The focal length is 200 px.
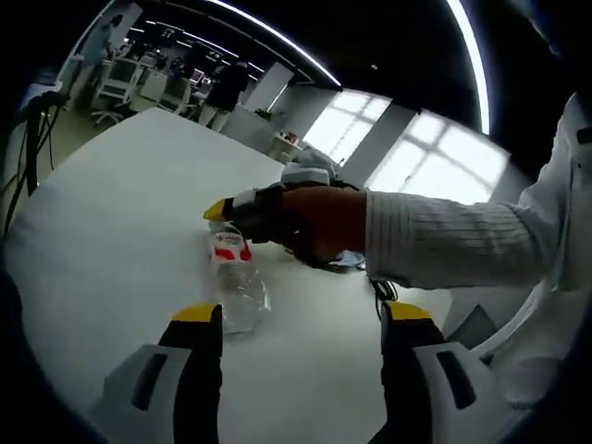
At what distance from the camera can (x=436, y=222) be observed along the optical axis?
0.491 ft

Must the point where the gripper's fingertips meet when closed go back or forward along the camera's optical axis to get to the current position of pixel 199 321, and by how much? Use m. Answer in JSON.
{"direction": "back", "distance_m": 0.049}

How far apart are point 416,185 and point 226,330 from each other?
2862mm

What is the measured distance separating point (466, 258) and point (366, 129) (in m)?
3.767

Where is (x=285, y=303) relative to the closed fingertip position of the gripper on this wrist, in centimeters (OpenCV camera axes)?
(-2.2, 7.4, 14.7)

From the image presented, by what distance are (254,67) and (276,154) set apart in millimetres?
3637

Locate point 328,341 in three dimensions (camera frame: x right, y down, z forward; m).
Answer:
(0.040, 0.182, 0.251)

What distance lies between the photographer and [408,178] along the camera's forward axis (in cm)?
250.6

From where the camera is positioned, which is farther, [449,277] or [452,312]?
[452,312]

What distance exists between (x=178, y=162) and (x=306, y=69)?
5589 mm

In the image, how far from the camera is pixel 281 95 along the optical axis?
5.534m

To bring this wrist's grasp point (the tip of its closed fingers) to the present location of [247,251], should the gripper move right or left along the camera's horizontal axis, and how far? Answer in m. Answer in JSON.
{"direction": "left", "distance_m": 0.064}

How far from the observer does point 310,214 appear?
0.195 metres

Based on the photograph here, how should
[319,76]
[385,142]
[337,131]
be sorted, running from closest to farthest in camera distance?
[385,142] → [337,131] → [319,76]

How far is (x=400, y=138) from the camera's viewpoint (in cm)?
267.2

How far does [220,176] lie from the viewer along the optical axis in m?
0.486

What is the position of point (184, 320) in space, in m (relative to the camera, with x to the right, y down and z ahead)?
(-0.058, 0.049, 0.074)

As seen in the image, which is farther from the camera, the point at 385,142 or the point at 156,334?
the point at 385,142

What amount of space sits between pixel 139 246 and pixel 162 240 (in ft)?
0.124

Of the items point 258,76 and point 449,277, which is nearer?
point 449,277

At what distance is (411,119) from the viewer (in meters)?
2.549

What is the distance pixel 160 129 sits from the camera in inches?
18.58

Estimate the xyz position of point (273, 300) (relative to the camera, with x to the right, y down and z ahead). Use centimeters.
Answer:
(-4.1, 11.5, 26.4)

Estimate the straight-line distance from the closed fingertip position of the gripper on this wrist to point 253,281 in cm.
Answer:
9.3

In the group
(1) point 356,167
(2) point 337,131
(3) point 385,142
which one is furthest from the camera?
(2) point 337,131

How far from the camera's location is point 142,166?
0.291 m

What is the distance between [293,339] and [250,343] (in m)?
0.064
